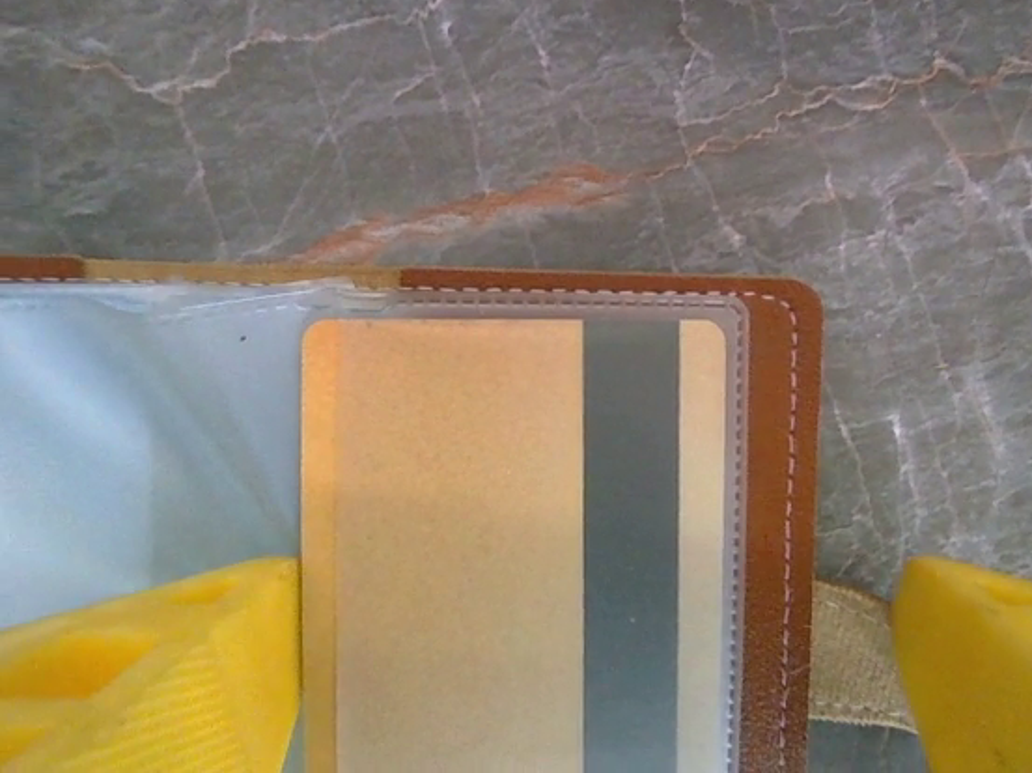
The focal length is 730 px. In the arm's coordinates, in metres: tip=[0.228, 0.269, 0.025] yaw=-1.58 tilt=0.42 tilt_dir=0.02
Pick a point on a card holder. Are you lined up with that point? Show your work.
Card holder: at (769, 495)
Going straight down, the gripper lands at: (607, 593)
Gap right in the image ≈ 0.022 m
Gap up in the image ≈ 0.011 m
Image right, in the arm's axes = (cos(yaw), sin(yaw)) = (cos(-1.58), sin(-1.58)) = (-0.009, -1.000)
Image up, in the arm's axes = (-sin(yaw), cos(yaw)) = (1.000, -0.009)
Move = gap right × image right + gap up × image up = 0.022 × (-0.009, -1.000) + 0.011 × (1.000, -0.009) = (0.011, -0.022) m
Goal = tip + move = (0.228, 0.269) + (0.011, -0.022) = (0.239, 0.247) m
Distance to move = √(0.011² + (-0.022)²) = 0.025 m
Lined up (within 0.02 m)? 0.025 ≥ 0.02, so no
